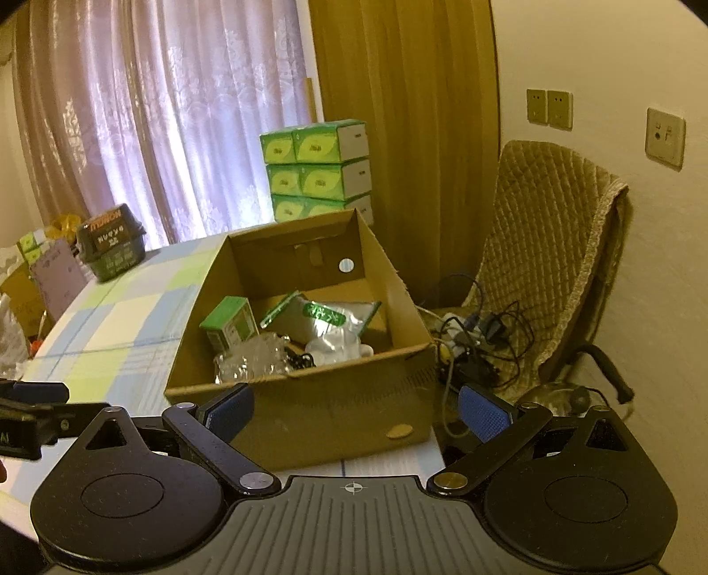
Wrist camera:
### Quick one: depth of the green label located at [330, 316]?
39.9 cm

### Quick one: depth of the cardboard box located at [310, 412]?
24.8 cm

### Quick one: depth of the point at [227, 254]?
47.4 cm

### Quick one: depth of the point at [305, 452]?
28.0 cm

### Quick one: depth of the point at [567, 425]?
7.3 cm

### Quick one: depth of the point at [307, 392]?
23.6 cm

